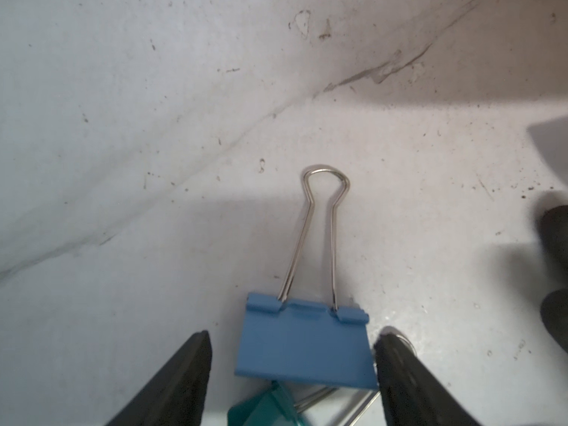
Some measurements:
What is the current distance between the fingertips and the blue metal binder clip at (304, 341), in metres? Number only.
0.003

